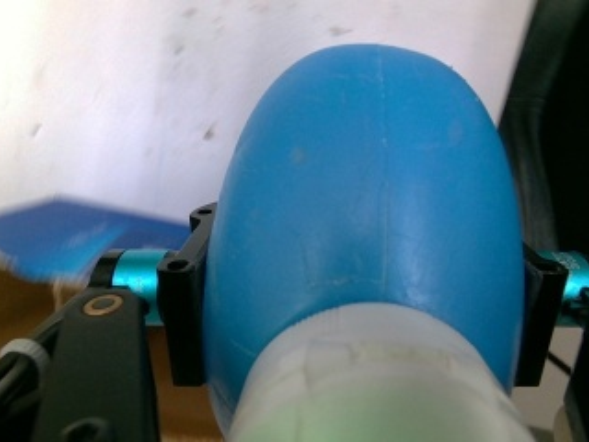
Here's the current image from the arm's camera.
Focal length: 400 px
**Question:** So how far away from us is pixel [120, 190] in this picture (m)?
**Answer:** approx. 0.381 m

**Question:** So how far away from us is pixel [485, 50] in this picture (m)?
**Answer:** approx. 0.351 m

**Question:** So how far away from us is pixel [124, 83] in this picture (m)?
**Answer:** approx. 0.359 m

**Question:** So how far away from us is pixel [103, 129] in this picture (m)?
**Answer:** approx. 0.368 m

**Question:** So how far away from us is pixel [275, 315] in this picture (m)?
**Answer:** approx. 0.070 m

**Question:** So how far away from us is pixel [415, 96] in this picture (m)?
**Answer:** approx. 0.081 m

